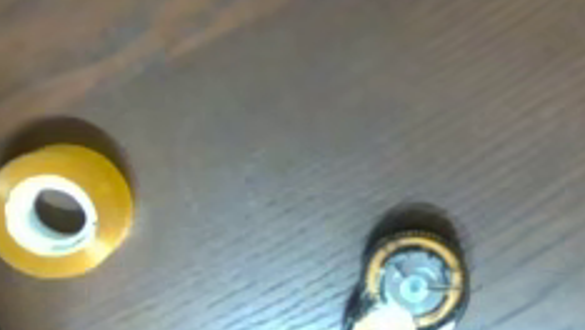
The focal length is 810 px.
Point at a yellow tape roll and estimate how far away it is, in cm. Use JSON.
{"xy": [41, 251], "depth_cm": 33.5}
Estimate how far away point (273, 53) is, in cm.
34.5
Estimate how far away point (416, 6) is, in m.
0.34
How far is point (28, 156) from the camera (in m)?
0.33
